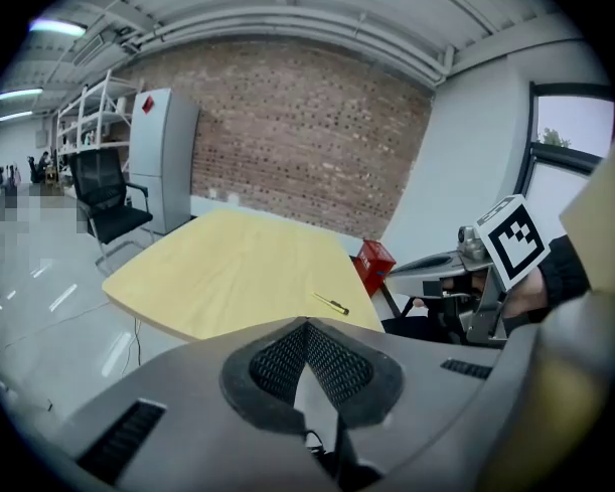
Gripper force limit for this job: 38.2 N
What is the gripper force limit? 38.2 N
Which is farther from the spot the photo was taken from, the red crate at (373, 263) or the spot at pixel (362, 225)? The spot at pixel (362, 225).
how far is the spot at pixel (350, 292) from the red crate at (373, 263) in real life 0.92 metres.
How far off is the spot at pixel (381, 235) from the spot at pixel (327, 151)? 1.27 metres.
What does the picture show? A wide-angle view from a gripper shows a light wooden table with a small thin item on it, in a room with a brick wall, an office chair and another hand-held device on the right.
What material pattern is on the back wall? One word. Brick
